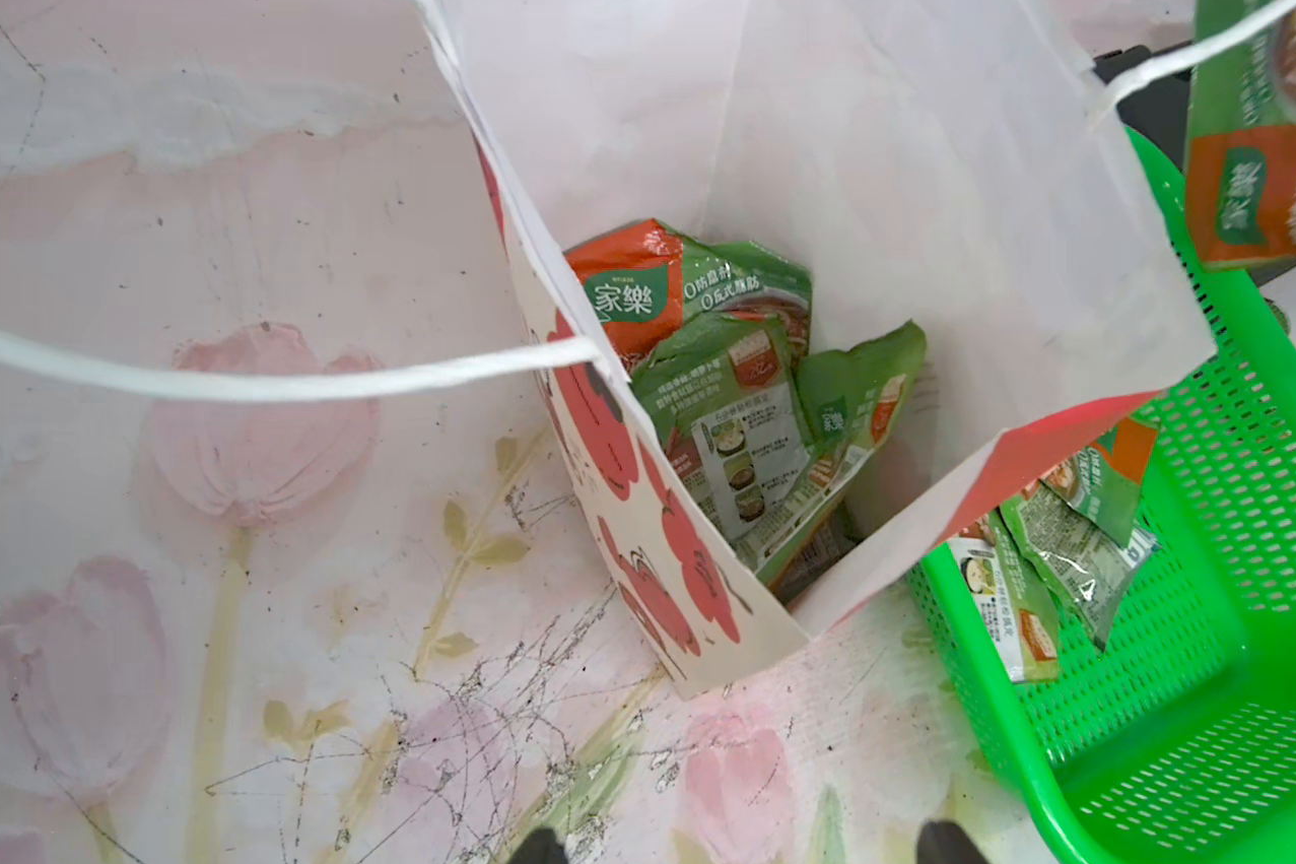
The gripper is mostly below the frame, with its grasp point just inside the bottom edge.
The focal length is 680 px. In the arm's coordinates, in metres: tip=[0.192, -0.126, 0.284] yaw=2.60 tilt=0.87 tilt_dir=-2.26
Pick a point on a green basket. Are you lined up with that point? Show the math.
Green basket: at (1274, 692)
Spot straight below the gripper: (649, 803)
Offset right in the image ≈ 0.361 m
Offset up in the image ≈ 0.052 m
Image right, in the arm's axes = (cos(yaw), sin(yaw)) = (cos(2.60), sin(2.60)) = (-0.857, 0.516)
Image up, in the arm's axes = (-sin(yaw), cos(yaw)) = (-0.516, -0.857)
Move = offset right × image right + offset up × image up = 0.361 × (-0.857, 0.516) + 0.052 × (-0.516, -0.857) = (-0.336, 0.142) m
Goal = tip + move = (0.192, -0.126) + (-0.336, 0.142) = (-0.144, 0.016) m
Distance to move = √((-0.336)² + 0.142²) = 0.365 m
Lined up (within 0.02 m)? 0.365 ≥ 0.02, so no
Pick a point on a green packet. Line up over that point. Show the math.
Green packet: at (1071, 549)
Spot straight below the gripper: (649, 803)
Offset right in the image ≈ 0.221 m
Offset up in the image ≈ 0.118 m
Image right, in the arm's axes = (cos(yaw), sin(yaw)) = (cos(2.60), sin(2.60)) = (-0.857, 0.516)
Image up, in the arm's axes = (-sin(yaw), cos(yaw)) = (-0.516, -0.857)
Move = offset right × image right + offset up × image up = 0.221 × (-0.857, 0.516) + 0.118 × (-0.516, -0.857) = (-0.250, 0.013) m
Goal = tip + move = (0.192, -0.126) + (-0.250, 0.013) = (-0.058, -0.113) m
Distance to move = √((-0.250)² + 0.013²) = 0.250 m
Lined up before moving (within 0.02 m)? 0.250 ≥ 0.02, so no
